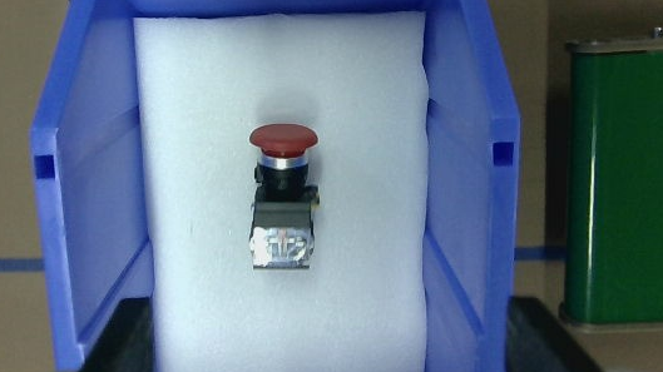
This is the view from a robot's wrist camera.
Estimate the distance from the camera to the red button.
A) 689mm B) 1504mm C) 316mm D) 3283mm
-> C
